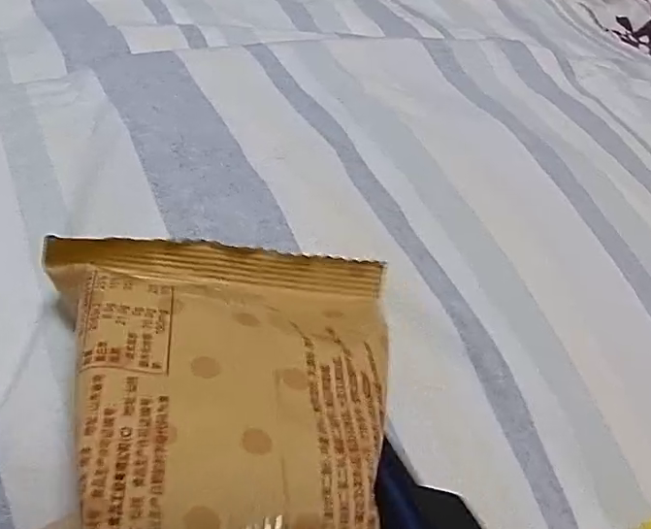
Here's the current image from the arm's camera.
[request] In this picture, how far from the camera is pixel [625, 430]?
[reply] ~16.9 cm
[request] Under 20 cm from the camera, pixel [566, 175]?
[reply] no
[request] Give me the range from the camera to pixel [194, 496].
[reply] ~8.0 cm
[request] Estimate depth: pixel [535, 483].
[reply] ~14.8 cm
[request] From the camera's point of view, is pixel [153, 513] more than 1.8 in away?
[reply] yes
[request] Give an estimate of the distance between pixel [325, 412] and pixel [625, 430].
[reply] ~12.1 cm
